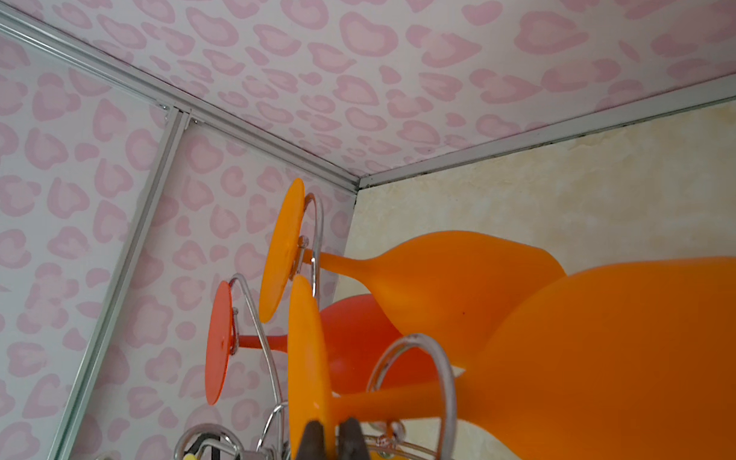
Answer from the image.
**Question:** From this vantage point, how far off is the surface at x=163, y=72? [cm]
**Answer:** Around 67.1 centimeters.

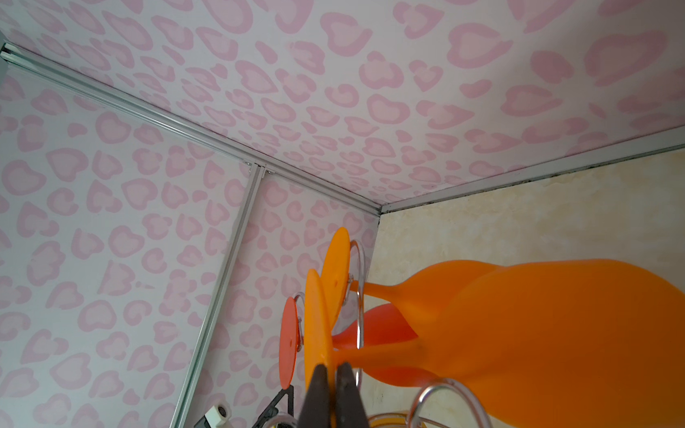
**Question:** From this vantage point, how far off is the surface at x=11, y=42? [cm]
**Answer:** Around 55.6 centimeters.

